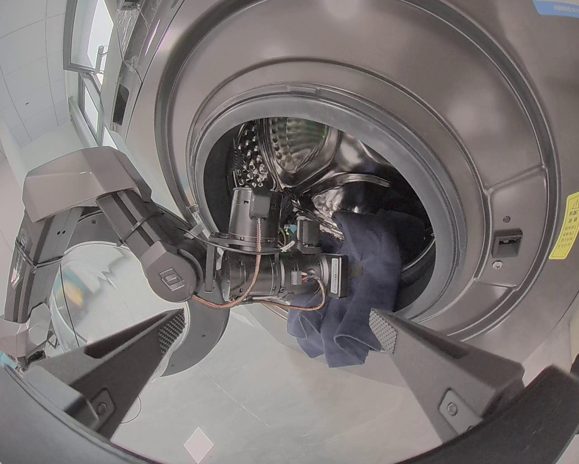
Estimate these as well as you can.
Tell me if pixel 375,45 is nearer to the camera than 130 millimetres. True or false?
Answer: true
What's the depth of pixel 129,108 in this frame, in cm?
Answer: 20 centimetres
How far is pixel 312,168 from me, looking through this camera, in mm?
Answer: 491 millimetres
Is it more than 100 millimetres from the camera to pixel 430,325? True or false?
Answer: true
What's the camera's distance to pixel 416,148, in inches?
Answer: 4 inches
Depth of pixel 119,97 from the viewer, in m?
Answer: 0.18 metres
